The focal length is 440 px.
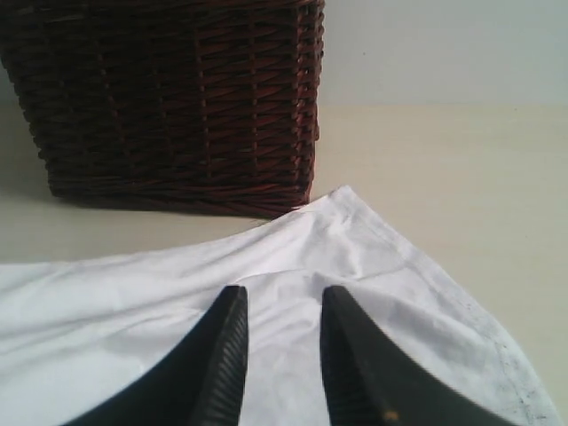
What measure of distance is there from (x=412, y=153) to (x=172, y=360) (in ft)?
1.660

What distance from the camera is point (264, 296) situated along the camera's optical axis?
1.143 ft

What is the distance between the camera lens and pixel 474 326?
32.9 cm

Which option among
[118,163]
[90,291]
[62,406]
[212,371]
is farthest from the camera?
[118,163]

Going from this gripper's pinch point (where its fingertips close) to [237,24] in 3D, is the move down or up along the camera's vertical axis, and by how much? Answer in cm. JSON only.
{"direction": "up", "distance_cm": 16.6}

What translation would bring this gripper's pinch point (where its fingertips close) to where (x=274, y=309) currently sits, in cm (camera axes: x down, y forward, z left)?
(5.5, 21.8, 0.6)

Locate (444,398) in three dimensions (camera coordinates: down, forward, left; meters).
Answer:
(0.031, 0.069, -0.025)

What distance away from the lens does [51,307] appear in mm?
338

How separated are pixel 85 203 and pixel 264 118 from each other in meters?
0.221

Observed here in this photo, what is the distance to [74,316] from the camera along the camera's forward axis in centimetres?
33.1

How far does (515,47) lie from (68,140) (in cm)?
58.2

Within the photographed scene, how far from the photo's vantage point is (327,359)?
10.7 cm

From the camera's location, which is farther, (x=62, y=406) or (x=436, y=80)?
(x=436, y=80)

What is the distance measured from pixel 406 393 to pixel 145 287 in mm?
317

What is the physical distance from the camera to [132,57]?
0.363m

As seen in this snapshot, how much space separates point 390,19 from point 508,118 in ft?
0.712

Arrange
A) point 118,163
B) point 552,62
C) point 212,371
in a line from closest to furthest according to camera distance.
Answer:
point 212,371, point 118,163, point 552,62

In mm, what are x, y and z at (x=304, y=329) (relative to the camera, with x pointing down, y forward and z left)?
(98, 324, -16)

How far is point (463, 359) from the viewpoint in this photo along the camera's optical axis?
30.5 centimetres

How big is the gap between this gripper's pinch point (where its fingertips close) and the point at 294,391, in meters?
0.190

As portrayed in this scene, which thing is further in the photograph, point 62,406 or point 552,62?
point 552,62

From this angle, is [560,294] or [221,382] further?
[560,294]

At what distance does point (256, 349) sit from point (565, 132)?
52.0 cm

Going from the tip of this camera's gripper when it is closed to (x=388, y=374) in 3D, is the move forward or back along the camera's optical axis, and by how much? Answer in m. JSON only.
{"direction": "back", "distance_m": 0.045}

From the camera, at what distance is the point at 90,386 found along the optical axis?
28.6 centimetres

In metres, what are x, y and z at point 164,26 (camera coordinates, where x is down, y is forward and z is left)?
(-0.133, 0.345, 0.093)

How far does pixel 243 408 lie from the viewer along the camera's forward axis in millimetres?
277
